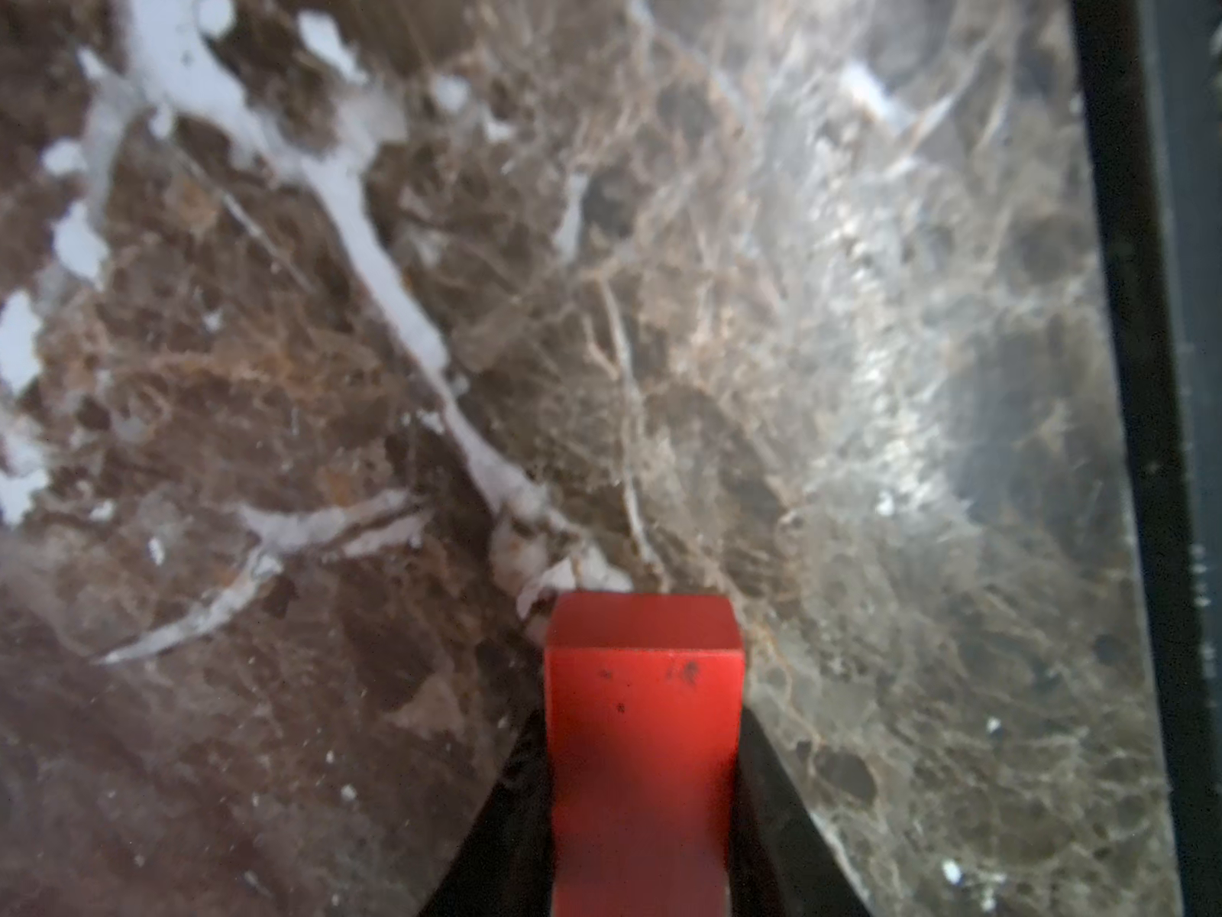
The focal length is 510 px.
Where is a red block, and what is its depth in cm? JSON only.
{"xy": [642, 657], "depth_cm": 7.6}
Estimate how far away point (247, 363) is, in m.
0.081
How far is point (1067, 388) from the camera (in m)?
0.078
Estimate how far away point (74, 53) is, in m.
0.070
